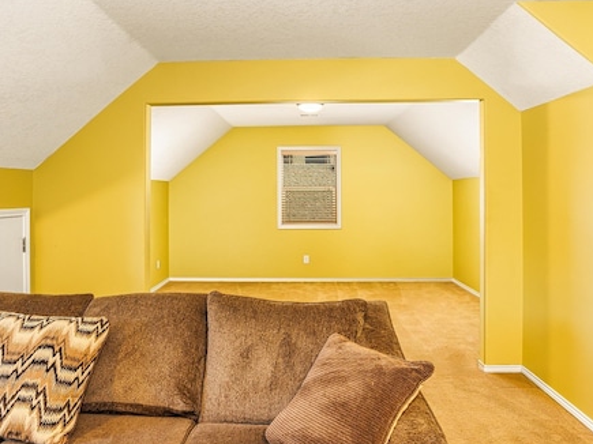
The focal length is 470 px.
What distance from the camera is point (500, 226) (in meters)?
3.39

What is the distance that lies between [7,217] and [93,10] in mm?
1634

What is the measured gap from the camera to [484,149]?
340 centimetres

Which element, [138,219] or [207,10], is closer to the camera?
[207,10]

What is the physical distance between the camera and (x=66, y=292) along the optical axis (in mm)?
3537

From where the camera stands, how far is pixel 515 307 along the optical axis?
3.39 metres

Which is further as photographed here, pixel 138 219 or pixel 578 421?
pixel 138 219

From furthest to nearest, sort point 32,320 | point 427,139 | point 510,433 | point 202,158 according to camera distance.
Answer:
point 202,158, point 427,139, point 510,433, point 32,320

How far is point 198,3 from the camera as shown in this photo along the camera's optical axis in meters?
2.47

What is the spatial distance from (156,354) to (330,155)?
564 cm

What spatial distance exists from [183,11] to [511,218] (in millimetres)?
2564

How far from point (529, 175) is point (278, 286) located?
4050mm

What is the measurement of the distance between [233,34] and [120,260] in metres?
1.82

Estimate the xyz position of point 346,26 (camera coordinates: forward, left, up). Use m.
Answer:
(2.81, -0.30, 1.16)

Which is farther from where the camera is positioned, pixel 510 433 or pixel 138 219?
pixel 138 219

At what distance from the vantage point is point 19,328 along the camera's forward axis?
5.20 feet

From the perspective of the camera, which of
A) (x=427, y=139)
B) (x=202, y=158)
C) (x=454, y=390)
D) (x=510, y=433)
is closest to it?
(x=510, y=433)

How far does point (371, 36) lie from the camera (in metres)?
2.96

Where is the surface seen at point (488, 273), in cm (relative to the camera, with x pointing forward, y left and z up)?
(340, -139, -37)

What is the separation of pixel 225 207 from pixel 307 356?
5584 mm

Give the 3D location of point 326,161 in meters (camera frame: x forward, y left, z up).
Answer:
(7.03, -0.45, 0.90)

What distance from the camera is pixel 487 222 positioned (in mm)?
3384

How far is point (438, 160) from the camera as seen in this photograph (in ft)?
21.2
